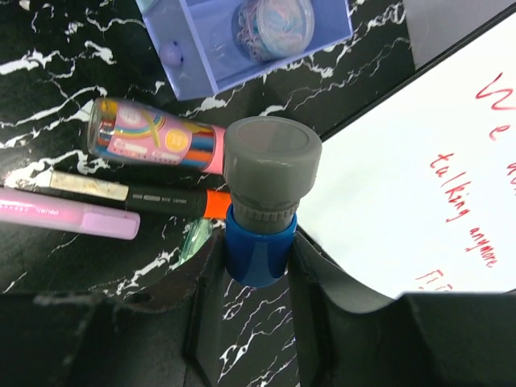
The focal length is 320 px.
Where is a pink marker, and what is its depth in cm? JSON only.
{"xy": [27, 209], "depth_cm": 22.8}
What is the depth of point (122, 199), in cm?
25.9
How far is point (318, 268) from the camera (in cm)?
9.6
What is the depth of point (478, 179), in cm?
34.0
